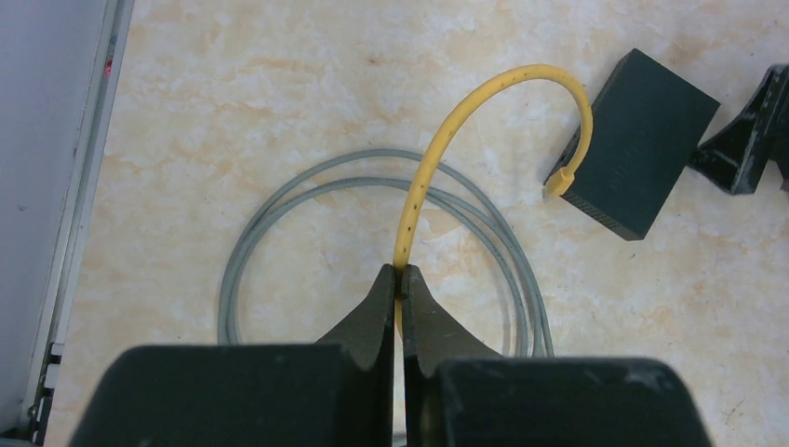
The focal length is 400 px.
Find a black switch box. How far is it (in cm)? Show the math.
Position in the image: (653, 111)
Edges: (592, 217), (674, 74)
Span in pixels = √((674 − 592)² + (217 − 74)²) = 165 px
Physical span ≈ 16.1 cm
Distance from the camera = focal length × physical span ÷ span in pixels = 400 × 16.1 ÷ 165 = 39.0 cm
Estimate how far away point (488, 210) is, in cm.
38.8
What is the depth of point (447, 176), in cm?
38.9
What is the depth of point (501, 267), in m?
0.366
